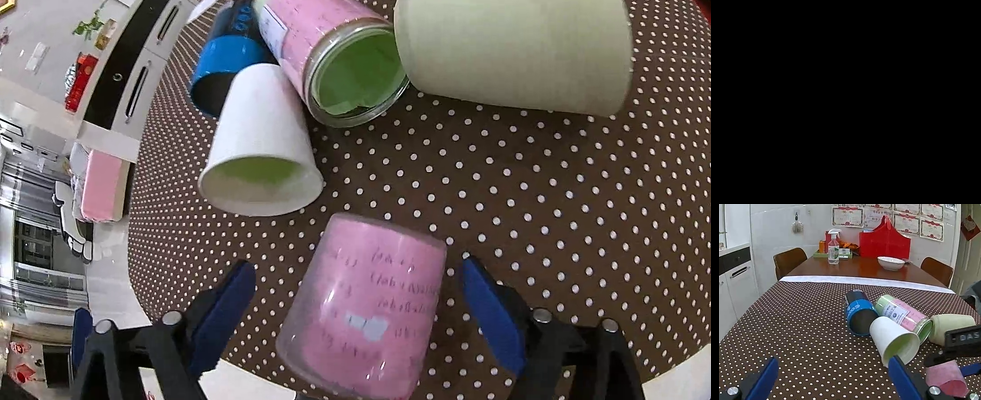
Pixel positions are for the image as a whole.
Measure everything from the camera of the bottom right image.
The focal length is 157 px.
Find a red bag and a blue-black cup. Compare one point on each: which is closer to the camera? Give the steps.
Red bag: pixel (885, 243), depth ≈ 108.8 cm
Blue-black cup: pixel (859, 311), depth ≈ 30.6 cm
Comparison: 30.6 < 108.8
Closer: blue-black cup
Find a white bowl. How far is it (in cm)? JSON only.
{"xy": [890, 263], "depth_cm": 80.0}
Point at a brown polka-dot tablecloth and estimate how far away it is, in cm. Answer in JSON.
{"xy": [805, 349], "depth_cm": 29.6}
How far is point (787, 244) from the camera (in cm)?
135.0
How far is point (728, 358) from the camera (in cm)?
25.5
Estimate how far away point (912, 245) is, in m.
1.234
